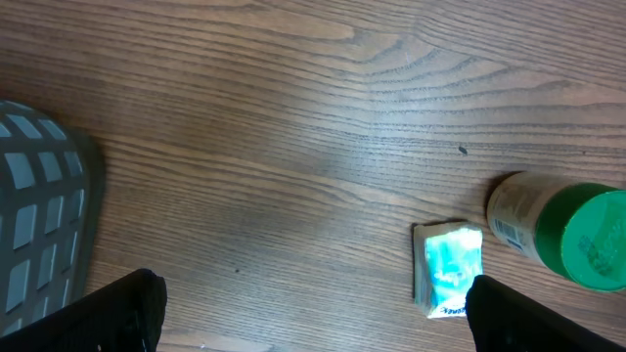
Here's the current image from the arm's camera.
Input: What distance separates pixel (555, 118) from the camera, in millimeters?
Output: 266
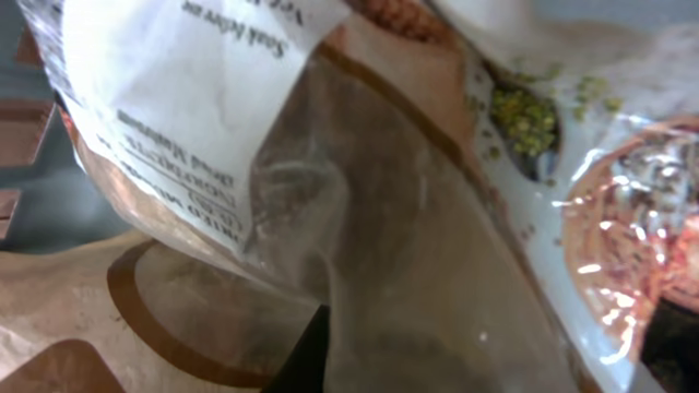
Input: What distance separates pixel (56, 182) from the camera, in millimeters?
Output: 117
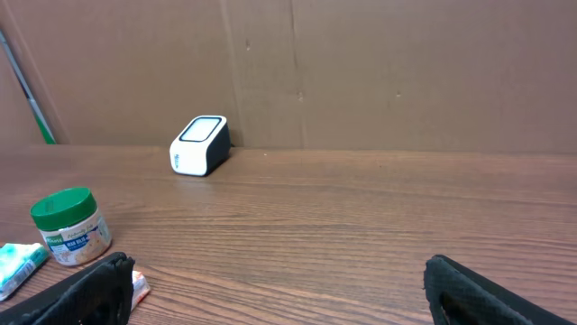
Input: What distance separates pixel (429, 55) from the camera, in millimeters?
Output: 507
